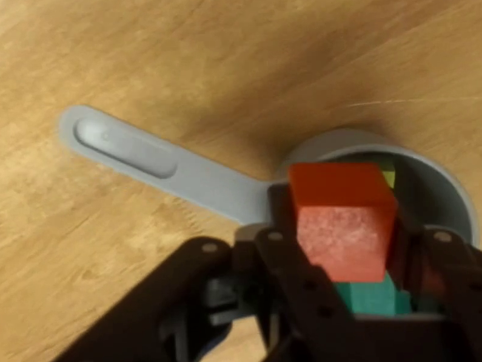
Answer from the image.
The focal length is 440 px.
Looking at the picture, what's the actual width of the orange block at x=344, y=200?
3.1 centimetres
